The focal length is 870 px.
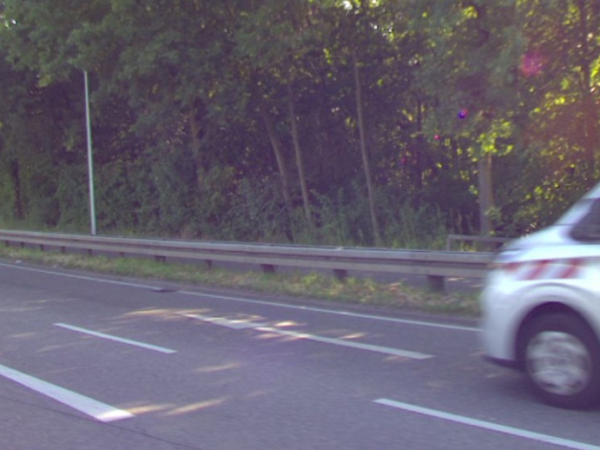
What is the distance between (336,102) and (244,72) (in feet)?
7.52

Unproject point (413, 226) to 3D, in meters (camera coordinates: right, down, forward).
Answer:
(2.39, 0.02, 18.17)

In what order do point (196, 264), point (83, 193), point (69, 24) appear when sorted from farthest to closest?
point (83, 193) > point (69, 24) > point (196, 264)

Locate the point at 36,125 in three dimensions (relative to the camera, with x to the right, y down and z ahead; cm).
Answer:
(-1053, -387, 3482)

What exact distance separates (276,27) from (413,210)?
15.3ft

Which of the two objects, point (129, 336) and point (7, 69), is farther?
point (7, 69)

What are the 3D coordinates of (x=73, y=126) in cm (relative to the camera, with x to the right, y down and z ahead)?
(-846, -360, 3254)

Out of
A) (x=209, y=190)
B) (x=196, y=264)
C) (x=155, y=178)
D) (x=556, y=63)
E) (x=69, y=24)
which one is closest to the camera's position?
(x=556, y=63)

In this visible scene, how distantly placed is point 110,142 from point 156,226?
692cm

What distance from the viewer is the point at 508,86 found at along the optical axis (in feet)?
47.2

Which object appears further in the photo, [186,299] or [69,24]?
[69,24]

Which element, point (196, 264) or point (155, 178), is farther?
point (155, 178)

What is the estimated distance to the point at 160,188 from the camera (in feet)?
80.6

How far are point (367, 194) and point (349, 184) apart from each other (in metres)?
1.29

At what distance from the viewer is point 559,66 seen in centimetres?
1530

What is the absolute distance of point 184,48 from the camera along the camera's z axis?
17.7 metres

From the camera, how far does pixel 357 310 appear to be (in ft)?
39.2

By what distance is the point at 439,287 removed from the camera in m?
11.8

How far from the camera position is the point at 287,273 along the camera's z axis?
1448 cm

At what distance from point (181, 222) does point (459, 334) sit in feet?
50.9

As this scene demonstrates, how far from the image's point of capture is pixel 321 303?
12.5 metres

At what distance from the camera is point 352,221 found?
18.7 meters

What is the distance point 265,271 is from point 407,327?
699cm
